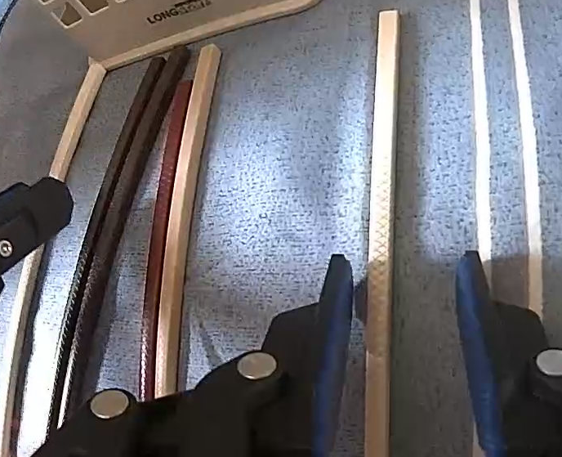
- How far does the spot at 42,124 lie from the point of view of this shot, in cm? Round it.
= 24
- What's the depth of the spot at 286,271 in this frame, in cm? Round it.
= 15
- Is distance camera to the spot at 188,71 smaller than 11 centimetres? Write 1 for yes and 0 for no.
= 0
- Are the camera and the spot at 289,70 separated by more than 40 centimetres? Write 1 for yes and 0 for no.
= 0
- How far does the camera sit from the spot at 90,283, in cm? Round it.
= 18
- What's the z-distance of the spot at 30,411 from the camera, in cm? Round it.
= 18
